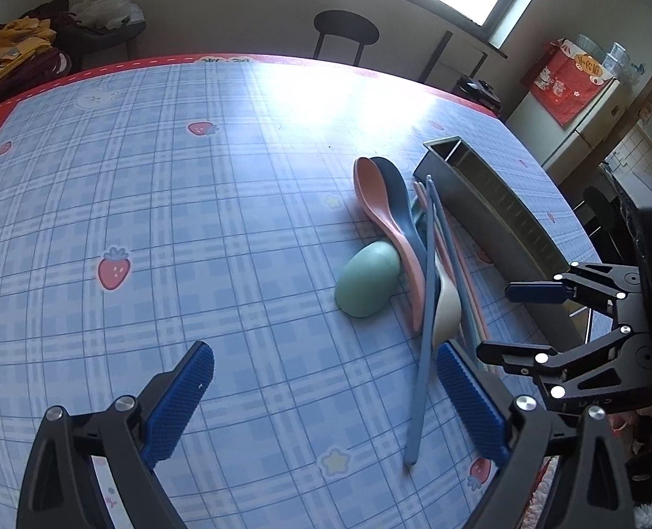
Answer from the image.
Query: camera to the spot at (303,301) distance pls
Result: 17.9 cm
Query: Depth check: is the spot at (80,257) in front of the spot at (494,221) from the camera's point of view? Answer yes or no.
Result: Yes
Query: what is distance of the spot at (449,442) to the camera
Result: 15.6 cm
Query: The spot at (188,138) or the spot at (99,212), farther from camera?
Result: The spot at (188,138)
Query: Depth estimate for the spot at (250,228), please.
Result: 19.4 cm
